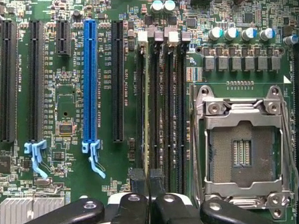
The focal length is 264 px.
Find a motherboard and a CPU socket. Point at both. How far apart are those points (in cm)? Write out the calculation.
Motherboard: pixel (63, 95), depth ≈ 20.3 cm
CPU socket: pixel (240, 148), depth ≈ 20.3 cm
Difference in the image plane ≈ 14.2 cm
Depth difference = 20.3 - 20.3 = 0.0 cm
Straight-line distance = sqrt(difference in the image plane^2 + depth difference^2) = sqrt(14.2^2 + 0.0^2) = 14.2 cm
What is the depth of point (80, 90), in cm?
20.3
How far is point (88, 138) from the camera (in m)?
0.194
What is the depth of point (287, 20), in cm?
21.1
